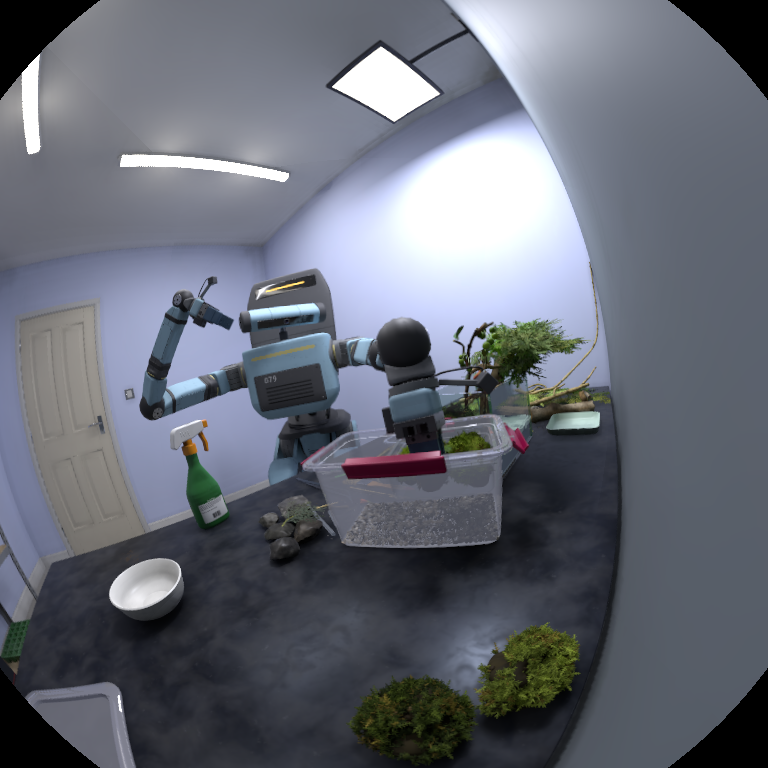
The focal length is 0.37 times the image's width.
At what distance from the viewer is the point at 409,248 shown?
5.036ft

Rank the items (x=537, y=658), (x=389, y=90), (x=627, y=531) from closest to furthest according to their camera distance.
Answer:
1. (x=537, y=658)
2. (x=627, y=531)
3. (x=389, y=90)

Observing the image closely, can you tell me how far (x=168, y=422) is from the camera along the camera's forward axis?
1948 millimetres

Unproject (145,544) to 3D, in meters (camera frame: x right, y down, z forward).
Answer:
(-0.505, 0.340, 0.392)

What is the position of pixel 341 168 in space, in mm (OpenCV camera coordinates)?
(-314, -1590, 1695)

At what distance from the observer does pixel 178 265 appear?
2.030 meters

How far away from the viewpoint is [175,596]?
230 mm

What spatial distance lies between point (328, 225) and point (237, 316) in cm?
126.5

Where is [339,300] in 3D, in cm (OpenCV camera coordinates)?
(-32.2, -60.5, 201.1)

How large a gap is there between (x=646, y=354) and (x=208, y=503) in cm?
71.2

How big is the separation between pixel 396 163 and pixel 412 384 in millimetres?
1759

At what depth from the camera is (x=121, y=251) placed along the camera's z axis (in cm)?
159.2

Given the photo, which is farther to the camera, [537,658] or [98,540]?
[98,540]

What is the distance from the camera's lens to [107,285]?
1529 millimetres

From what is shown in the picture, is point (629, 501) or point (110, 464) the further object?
point (110, 464)

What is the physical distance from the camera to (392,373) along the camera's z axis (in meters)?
0.374

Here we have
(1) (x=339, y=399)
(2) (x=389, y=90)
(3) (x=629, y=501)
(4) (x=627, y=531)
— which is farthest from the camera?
(1) (x=339, y=399)

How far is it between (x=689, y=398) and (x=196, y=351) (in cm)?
278.9

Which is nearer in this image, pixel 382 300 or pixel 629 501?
pixel 629 501

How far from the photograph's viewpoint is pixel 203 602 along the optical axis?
0.855ft

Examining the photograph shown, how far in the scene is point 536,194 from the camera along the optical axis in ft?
3.280

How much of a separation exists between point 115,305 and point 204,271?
0.926 meters

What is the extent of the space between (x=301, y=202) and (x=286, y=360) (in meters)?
1.761
